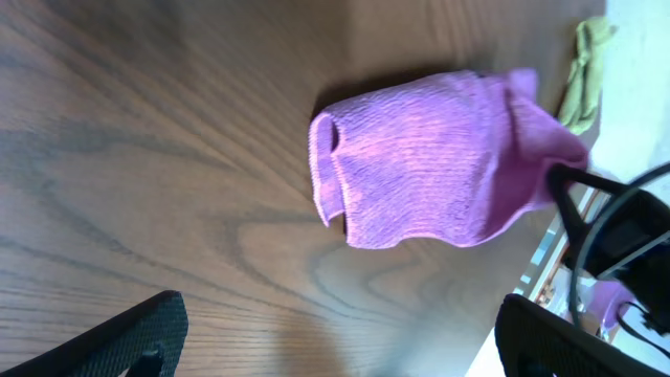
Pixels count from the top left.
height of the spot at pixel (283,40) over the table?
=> It's 0 mm up.
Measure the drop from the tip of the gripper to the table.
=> The tips are 138 mm up.
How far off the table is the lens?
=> The camera is at 189 mm.
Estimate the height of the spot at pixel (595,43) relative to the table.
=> Its height is 27 mm.
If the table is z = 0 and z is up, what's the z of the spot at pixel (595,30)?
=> Its height is 24 mm.
